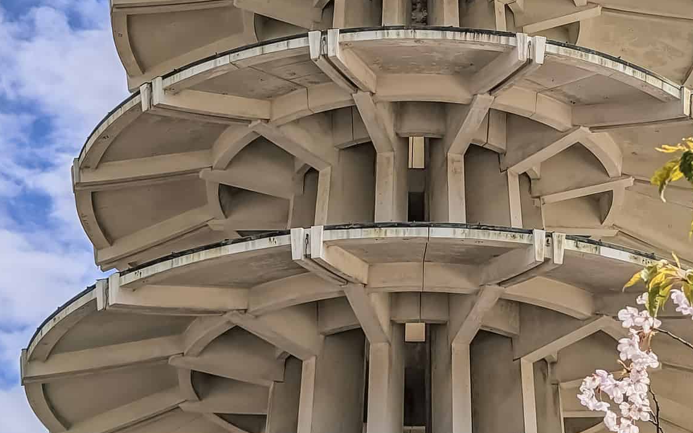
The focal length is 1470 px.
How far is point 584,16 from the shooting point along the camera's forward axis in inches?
1135

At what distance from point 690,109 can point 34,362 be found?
39.7 ft

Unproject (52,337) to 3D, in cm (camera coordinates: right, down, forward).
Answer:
(-491, 203, 2512)

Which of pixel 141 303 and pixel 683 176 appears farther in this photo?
pixel 141 303

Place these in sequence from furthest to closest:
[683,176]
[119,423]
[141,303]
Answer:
[119,423]
[141,303]
[683,176]

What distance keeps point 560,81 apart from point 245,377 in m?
7.74

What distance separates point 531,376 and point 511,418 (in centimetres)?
106

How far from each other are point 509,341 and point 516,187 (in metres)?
3.08

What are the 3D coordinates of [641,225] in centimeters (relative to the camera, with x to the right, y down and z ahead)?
(604, 19, 2967)

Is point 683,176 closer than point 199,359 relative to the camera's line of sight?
Yes

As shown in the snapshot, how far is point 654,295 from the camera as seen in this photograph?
9492mm

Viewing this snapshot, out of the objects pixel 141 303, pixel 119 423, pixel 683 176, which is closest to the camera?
pixel 683 176

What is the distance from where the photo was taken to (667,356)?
86.8 ft

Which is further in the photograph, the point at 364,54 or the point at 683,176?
the point at 364,54

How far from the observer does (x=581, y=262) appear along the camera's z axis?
2303 cm

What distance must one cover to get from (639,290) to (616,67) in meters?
3.77

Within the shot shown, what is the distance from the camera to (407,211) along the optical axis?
89.5 feet

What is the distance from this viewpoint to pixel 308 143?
87.1 ft

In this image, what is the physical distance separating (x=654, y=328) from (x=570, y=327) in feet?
43.7

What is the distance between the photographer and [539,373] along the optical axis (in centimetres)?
2598

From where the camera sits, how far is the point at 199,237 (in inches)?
1172

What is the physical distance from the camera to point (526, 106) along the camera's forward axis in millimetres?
25437

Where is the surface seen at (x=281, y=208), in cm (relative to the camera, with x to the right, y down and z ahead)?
(-125, -17, 2886)
